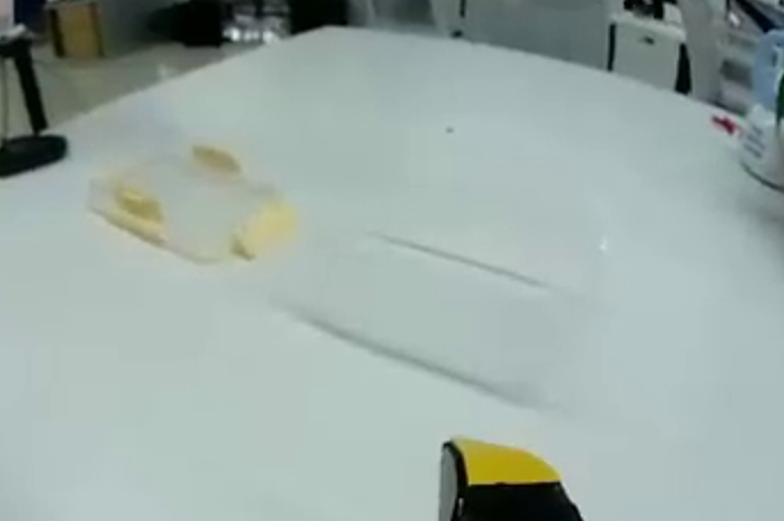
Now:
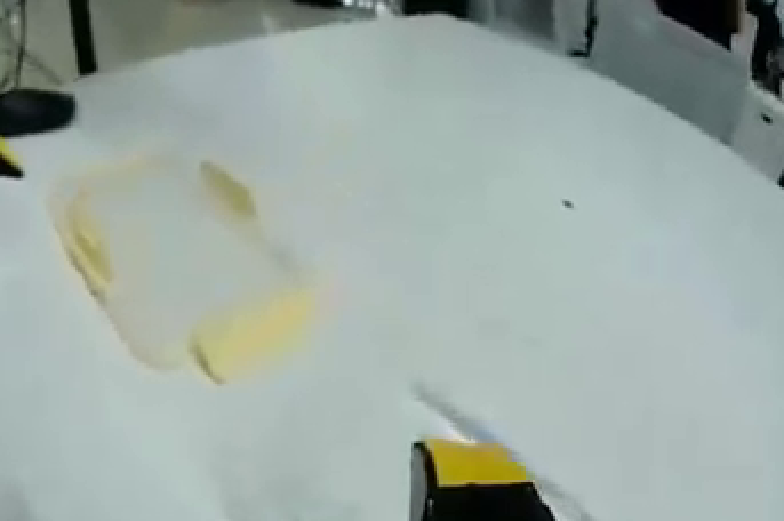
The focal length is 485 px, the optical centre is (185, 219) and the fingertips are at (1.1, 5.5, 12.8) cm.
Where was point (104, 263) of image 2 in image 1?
[153, 212]
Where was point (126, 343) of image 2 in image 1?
[179, 254]
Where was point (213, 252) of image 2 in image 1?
[219, 197]
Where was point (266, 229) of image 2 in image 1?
[250, 178]
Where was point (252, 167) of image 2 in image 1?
[223, 152]
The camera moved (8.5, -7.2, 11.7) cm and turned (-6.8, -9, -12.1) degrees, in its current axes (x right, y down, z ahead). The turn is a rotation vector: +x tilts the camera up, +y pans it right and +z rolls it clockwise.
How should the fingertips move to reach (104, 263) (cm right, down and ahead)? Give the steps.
In image 1: (153, 212)
Lens distortion: small
With the camera's turn undone = (153, 212) rotated by (6.8, 9, 12.1) degrees = (237, 156)
Parallax in x = 237 − 104 = 133 px
Pixels from centre = 237 − 185 = 52 px
Depth = (focal length × move right − pixels from centre × move ahead) ÷ parallax = (485 × 8.5 − 52 × 11.7) ÷ 133 = (4122.5 − 608.4) ÷ 133 = 3514.1 ÷ 133 = 26.4 cm
Right of the camera = (x − centre x) × depth ÷ focal length = (104 − 185) × 26.4 ÷ 485 = -4.4 cm
Down from the camera = (y − centre y) × depth ÷ focal length = (263 − 219) × 26.4 ÷ 485 = 2.4 cm
From the fingertips = (right, down, depth) − fingertips = (-4.4, 2.4, 26.4) − (1.1, 5.5, 12.8) = (-5.5, -3.1, 13.6) cm
Between the fingers? no
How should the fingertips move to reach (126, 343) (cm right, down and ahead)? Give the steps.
In image 1: (179, 254)
Lens distortion: small
With the camera's turn undone = (179, 254) rotated by (6.8, 9, 12.1) degrees = (254, 203)
Parallax in y = 203 − 343 = -140 px
Pixels from centre = 203 − 219 = -16 px
Depth = (focal length × move down − pixels from centre × move ahead) ÷ parallax = (485 × (-7.2) − (-16) × 11.7) ÷ (-140) = (-3492 − (-187.2)) ÷ (-140) = -3304.8 ÷ (-140) = 23.6 cm
Right of the camera ≈ -3.0 cm
Down from the camera ≈ 6.3 cm
From the fingertips = (right, down, depth) − fingertips = (-3.0, 6.3, 23.6) − (1.1, 5.5, 12.8) = (-4.1, 0.8, 10.8) cm
Between the fingers? no
